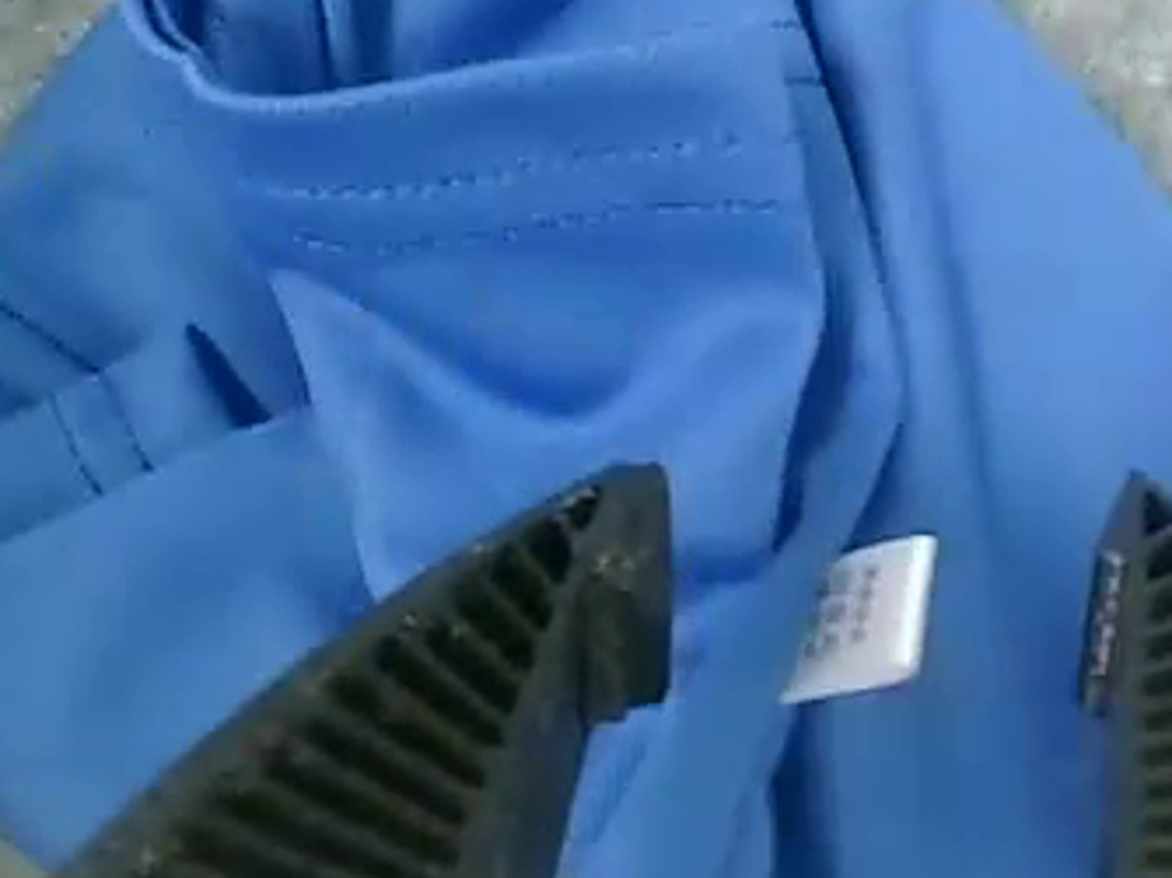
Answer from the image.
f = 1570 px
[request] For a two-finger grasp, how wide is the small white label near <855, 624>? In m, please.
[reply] Best guess: 0.012m.
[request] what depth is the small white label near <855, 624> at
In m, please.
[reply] 0.176m, roughly.
